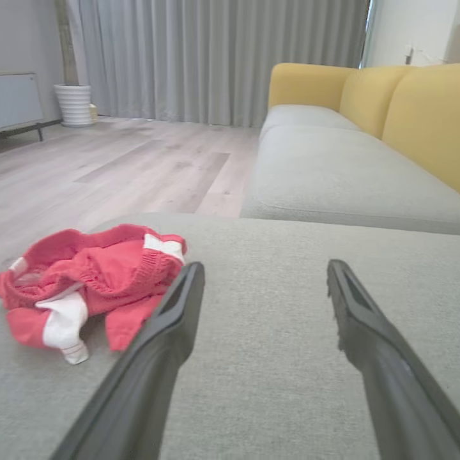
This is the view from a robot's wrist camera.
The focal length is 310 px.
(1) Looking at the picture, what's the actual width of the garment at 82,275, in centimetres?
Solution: About 14.6 centimetres, judging by the image.
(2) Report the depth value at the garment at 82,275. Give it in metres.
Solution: Depth: 0.262 metres.
